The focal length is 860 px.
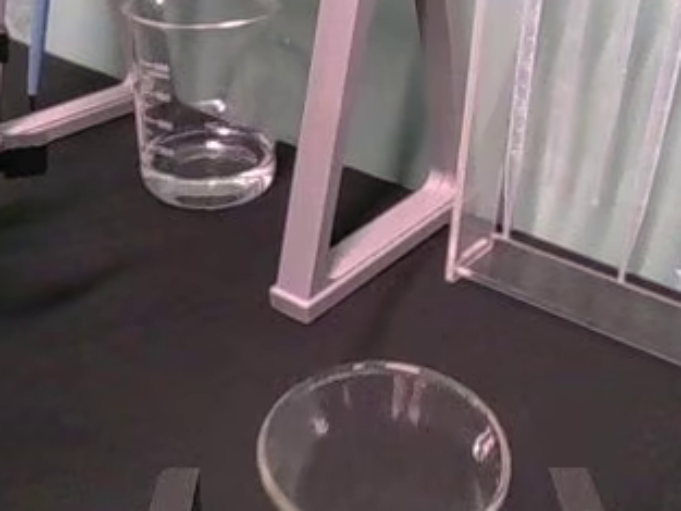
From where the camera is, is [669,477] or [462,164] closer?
[669,477]

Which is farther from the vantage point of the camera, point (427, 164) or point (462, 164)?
point (427, 164)

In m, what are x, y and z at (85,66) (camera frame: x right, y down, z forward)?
(-0.222, -0.166, 0.741)

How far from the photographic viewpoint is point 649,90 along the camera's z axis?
42.4cm

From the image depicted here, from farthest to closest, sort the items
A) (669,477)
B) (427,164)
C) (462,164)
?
1. (427,164)
2. (462,164)
3. (669,477)

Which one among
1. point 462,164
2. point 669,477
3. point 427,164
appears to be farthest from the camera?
point 427,164

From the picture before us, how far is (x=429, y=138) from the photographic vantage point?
516mm

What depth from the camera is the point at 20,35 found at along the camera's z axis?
2.562ft

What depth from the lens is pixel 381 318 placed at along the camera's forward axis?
437 millimetres

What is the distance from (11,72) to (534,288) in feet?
1.588

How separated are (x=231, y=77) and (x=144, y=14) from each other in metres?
0.075

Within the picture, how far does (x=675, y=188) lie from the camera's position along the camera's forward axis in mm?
442

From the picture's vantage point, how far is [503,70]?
42.9cm

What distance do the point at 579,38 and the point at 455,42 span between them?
0.067 meters

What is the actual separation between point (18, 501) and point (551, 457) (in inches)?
8.41

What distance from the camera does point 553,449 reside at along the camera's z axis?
0.363m

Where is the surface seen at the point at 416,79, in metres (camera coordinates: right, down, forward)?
(0.047, -0.110, 0.529)

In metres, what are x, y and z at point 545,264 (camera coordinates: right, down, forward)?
(0.112, 0.004, 0.472)

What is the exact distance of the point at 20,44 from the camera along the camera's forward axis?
775mm

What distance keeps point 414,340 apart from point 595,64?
168mm

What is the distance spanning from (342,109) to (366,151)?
7.19 inches

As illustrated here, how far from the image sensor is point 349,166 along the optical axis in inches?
23.32
